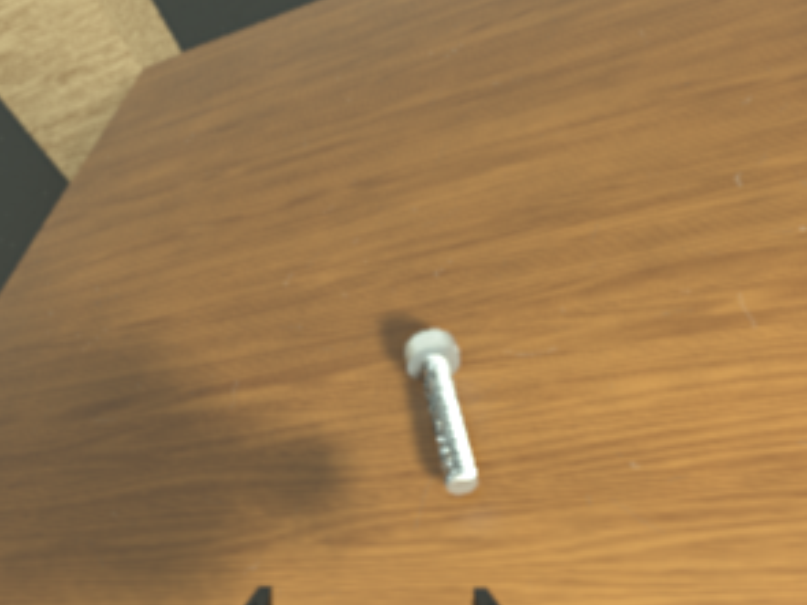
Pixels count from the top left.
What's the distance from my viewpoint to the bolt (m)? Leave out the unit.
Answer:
0.254
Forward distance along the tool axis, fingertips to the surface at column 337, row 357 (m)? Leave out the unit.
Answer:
0.172
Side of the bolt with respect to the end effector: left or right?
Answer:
right
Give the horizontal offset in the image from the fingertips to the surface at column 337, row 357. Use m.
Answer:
0.017 left
